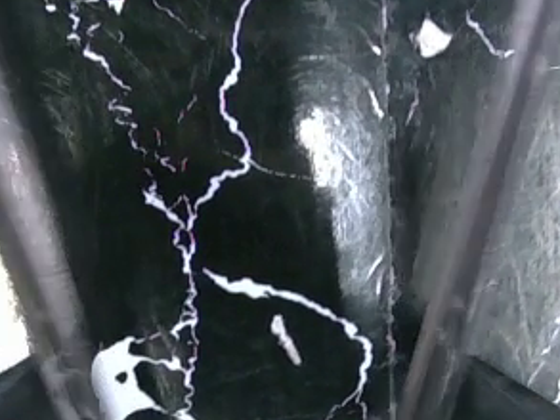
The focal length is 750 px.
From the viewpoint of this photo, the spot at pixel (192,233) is 14.8 centimeters away.
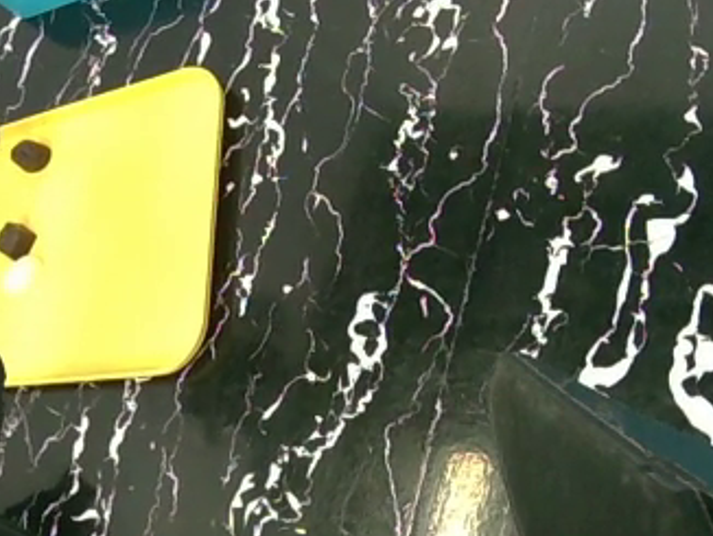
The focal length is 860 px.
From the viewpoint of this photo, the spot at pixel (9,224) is 63.8 centimeters away.
